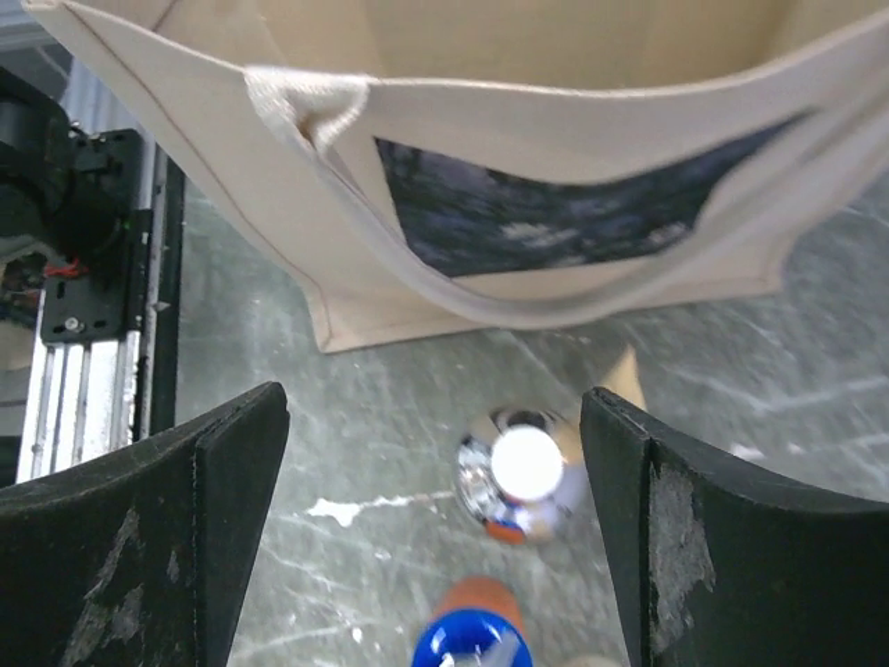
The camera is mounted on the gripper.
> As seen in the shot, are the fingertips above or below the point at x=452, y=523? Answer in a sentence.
The fingertips appear above the point at x=452, y=523 in the shot.
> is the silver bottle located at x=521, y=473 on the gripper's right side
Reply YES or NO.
YES
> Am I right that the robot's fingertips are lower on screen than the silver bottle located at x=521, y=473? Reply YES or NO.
NO.
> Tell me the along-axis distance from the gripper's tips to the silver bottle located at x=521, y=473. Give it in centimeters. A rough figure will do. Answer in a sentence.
The gripper's remaining advance to be level with the silver bottle located at x=521, y=473 is 2 centimeters.
